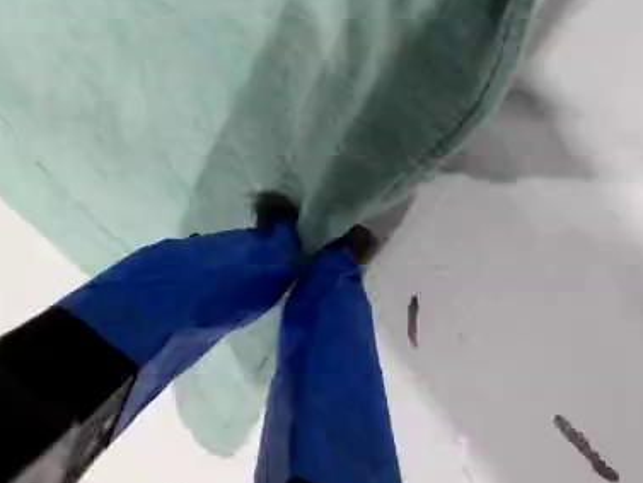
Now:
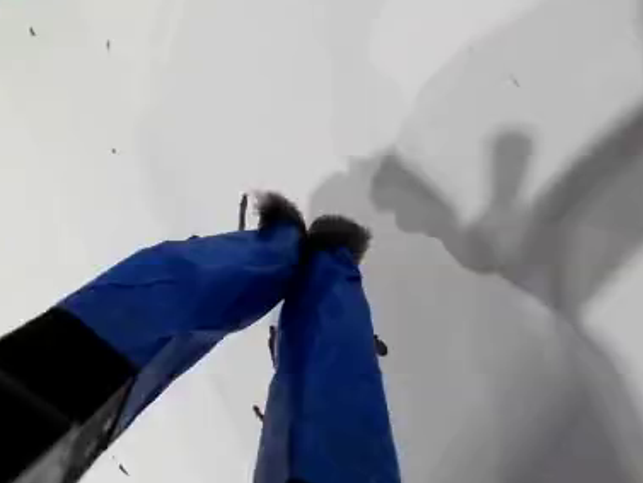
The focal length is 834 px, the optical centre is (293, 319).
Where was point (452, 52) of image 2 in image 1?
out of view
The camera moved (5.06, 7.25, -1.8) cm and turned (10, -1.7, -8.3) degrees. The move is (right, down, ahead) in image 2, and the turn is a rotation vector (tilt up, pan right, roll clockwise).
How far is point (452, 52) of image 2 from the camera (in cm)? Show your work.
Same point in image 1: out of view, so can't triangulate
Depth ≈ 20.3 cm
